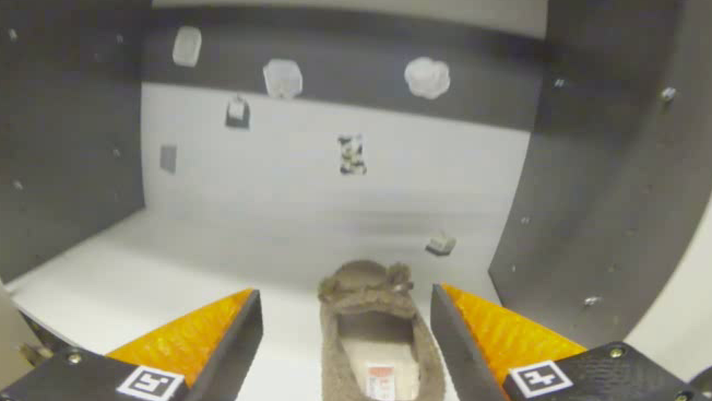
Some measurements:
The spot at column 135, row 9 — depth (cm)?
Measured from the camera, the spot at column 135, row 9 is 32.0 cm away.
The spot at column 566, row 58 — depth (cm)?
Measured from the camera, the spot at column 566, row 58 is 27.6 cm away.
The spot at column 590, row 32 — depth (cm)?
Measured from the camera, the spot at column 590, row 32 is 22.4 cm away.
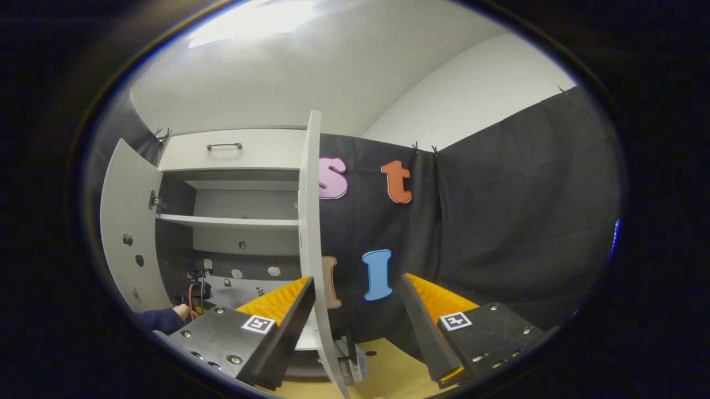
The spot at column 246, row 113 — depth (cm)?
Measured from the camera, the spot at column 246, row 113 is 205.7 cm away.
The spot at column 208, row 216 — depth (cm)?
Measured from the camera, the spot at column 208, row 216 is 55.3 cm away.
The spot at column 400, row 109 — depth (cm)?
Measured from the camera, the spot at column 400, row 109 is 221.0 cm away.
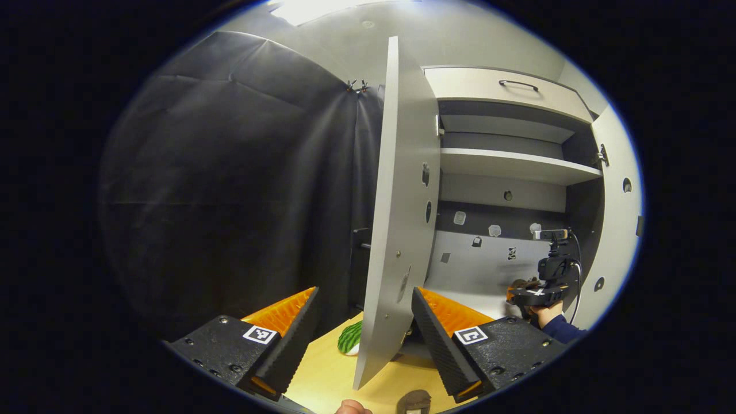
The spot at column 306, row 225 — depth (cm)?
Measured from the camera, the spot at column 306, row 225 is 65.4 cm away.
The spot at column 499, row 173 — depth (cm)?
Measured from the camera, the spot at column 499, row 173 is 46.3 cm away.
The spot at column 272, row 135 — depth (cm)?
Measured from the camera, the spot at column 272, row 135 is 48.6 cm away.
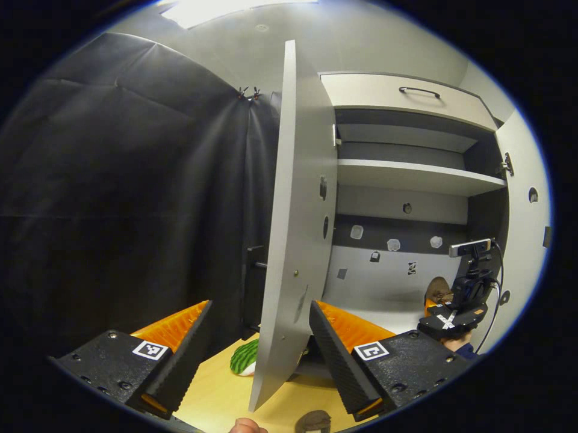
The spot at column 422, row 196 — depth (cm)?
Measured from the camera, the spot at column 422, row 196 is 53.8 cm away.
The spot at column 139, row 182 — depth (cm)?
Measured from the camera, the spot at column 139, row 182 is 40.4 cm away.
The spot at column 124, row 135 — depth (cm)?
Measured from the camera, the spot at column 124, row 135 is 32.6 cm away.
